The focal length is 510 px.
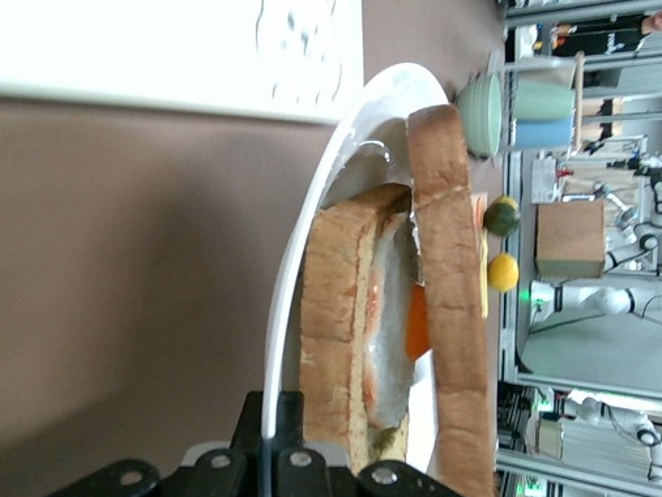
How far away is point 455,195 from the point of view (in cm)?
16.5

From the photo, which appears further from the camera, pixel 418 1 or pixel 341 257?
pixel 418 1

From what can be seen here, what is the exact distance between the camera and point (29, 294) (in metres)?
0.16

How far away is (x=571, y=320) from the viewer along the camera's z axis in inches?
97.03

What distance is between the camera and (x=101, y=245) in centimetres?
18.5

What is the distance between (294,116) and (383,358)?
179 millimetres

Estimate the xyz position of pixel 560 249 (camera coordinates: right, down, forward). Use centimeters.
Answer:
(119.7, 0.5, 269.8)

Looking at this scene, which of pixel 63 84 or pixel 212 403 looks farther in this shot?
pixel 212 403

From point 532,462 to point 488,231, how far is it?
79.4 cm

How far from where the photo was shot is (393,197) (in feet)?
0.60

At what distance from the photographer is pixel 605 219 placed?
8.805 feet

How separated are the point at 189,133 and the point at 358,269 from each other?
0.393 ft

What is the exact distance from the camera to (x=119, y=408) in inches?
7.77

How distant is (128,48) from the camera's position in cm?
19.0

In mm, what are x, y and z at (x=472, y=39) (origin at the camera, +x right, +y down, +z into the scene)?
(241, -359, 865)

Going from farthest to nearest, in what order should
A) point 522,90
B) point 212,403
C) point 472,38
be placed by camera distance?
point 522,90
point 472,38
point 212,403

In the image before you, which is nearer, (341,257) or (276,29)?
(341,257)

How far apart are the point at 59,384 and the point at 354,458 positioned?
105 mm

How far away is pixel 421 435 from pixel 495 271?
2.738 feet

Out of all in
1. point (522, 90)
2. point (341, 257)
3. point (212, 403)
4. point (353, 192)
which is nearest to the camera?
point (341, 257)

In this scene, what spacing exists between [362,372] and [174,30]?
0.16m

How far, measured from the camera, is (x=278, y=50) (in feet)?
0.95

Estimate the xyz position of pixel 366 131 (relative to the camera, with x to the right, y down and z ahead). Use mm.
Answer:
(13, -43, 183)
